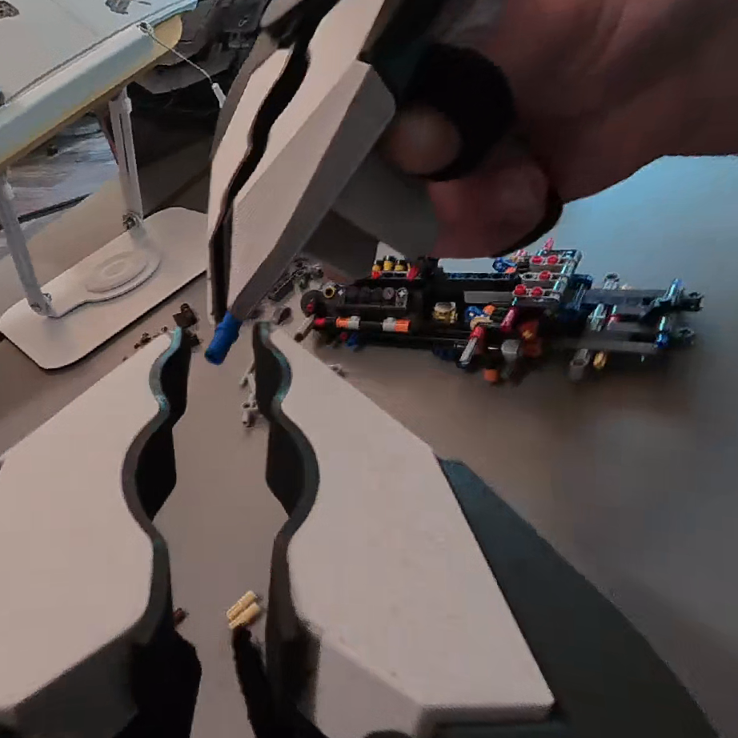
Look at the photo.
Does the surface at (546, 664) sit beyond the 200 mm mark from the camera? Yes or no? No.
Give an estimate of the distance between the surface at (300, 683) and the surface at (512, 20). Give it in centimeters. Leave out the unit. 19.2
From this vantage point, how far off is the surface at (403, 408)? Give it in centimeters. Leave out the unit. 36.8
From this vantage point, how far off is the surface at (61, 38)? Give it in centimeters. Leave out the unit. 46.4
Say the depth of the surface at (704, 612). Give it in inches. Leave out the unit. 10.2
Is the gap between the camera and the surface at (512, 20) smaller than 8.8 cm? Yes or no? No.
